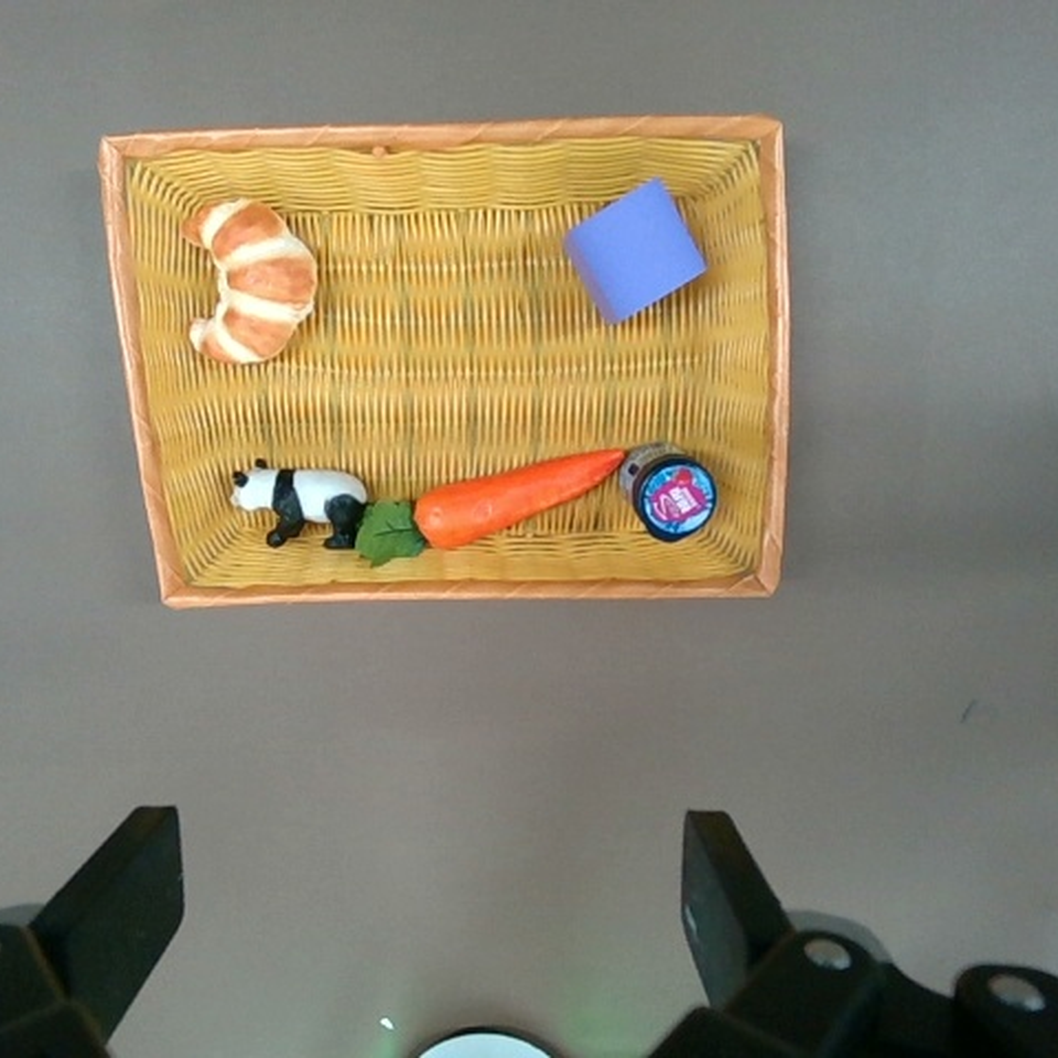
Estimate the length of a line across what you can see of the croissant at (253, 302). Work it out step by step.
Real size ≈ 9.7 cm
Edges: (246, 198), (257, 361)
Apparent size = √((257 - 246)² + (361 - 198)²) = 163 px
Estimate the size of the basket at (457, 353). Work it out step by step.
Real size ≈ 39.8 cm
Edges: (127, 370), (788, 353)
Apparent size = √((788 - 127)² + (370 - 353)²) = 661 px
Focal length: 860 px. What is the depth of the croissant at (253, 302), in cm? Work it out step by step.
Distance = focal length × real size / apparent size = 860 × 9.7 / 163 = 51.2 cm
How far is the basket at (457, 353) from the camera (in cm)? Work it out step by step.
Distance = focal length × real size / apparent size = 860 × 39.8 / 661 = 51.8 cm
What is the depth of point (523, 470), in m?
0.569
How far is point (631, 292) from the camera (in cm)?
49.5
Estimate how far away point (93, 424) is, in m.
0.584
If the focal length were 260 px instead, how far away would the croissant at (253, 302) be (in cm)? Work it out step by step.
Distance = focal length × real size / apparent size = 260 × 9.7 / 163 = 15.5 cm
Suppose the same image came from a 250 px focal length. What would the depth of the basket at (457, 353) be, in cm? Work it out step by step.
Distance = focal length × real size / apparent size = 250 × 39.8 / 661 = 15.1 cm
